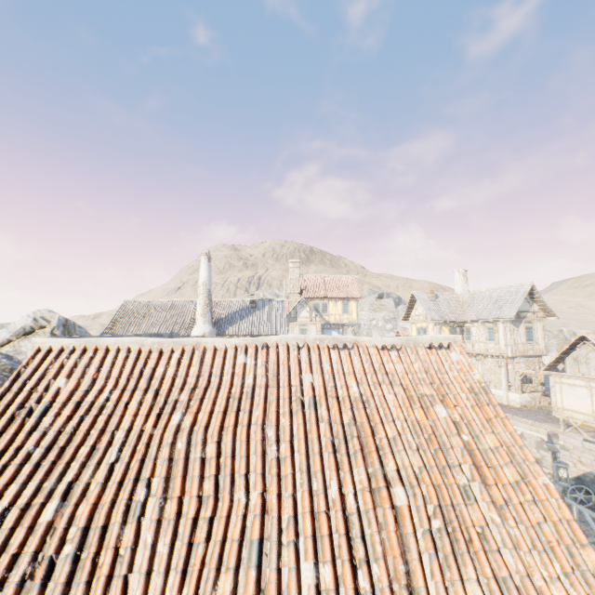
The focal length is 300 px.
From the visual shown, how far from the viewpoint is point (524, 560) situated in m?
3.28

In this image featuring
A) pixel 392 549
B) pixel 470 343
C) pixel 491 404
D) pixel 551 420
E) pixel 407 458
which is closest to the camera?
pixel 392 549

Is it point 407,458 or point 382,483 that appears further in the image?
point 407,458

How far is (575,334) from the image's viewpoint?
43.8 m

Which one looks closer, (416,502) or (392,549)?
(392,549)

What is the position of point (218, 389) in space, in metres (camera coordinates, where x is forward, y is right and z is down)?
(4.71, -1.26, 1.45)

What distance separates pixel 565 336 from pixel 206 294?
2087 inches

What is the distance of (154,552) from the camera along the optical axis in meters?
3.14

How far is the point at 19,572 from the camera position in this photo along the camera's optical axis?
295 cm

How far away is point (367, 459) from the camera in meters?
4.01

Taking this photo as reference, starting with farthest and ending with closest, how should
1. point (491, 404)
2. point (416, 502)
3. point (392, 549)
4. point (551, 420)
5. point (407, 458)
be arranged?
point (551, 420)
point (491, 404)
point (407, 458)
point (416, 502)
point (392, 549)

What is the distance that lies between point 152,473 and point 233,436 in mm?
1048

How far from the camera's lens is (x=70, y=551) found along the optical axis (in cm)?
311

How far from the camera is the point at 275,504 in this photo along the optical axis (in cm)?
353

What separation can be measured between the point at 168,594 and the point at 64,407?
2.90 meters

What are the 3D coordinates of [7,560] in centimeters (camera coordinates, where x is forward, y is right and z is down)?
(301, -293, 266)

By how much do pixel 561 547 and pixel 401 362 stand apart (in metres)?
2.81

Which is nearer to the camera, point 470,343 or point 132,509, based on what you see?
point 132,509

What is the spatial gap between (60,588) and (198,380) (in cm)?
254

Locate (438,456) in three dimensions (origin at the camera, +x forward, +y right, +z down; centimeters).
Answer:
(407, 193, 217)

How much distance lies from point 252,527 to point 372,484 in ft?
5.03

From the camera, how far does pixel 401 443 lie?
415 centimetres

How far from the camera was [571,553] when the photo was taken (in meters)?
3.31
